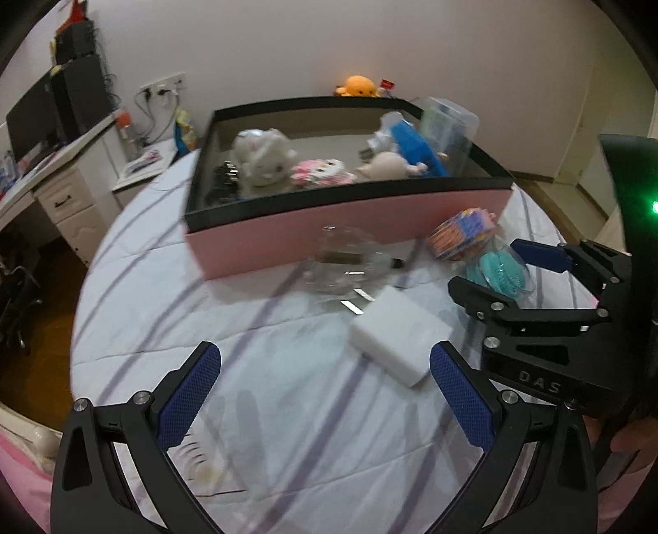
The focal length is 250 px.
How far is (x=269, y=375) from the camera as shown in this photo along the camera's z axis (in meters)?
0.129

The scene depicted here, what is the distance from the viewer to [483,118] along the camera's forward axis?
1.284m

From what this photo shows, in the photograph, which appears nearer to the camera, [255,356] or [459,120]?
[255,356]

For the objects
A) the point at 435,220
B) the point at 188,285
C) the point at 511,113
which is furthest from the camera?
the point at 511,113

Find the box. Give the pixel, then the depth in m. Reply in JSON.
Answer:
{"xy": [350, 220], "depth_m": 0.163}

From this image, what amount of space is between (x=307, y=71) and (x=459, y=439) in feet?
4.479

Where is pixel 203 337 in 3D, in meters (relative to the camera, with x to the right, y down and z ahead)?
(-0.074, 0.041, 0.140)

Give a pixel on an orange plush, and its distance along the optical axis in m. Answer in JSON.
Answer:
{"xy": [357, 86], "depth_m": 0.907}

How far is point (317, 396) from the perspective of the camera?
12.3cm

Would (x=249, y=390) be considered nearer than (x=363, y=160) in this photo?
Yes

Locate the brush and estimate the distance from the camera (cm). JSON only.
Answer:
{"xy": [500, 271], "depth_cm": 13.1}

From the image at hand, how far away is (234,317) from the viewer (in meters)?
0.150

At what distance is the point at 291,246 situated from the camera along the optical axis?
16.7cm

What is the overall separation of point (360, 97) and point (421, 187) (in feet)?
0.772

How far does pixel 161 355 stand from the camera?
12.9cm

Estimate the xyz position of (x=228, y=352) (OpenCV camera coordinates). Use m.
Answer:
(-0.056, 0.048, 0.136)

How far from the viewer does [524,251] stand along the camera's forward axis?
0.489 feet

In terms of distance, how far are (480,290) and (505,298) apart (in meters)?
0.017

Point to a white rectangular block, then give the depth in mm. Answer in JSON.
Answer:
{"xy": [397, 343], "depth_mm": 124}

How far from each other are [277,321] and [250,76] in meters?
1.249

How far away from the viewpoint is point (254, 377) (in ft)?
0.418
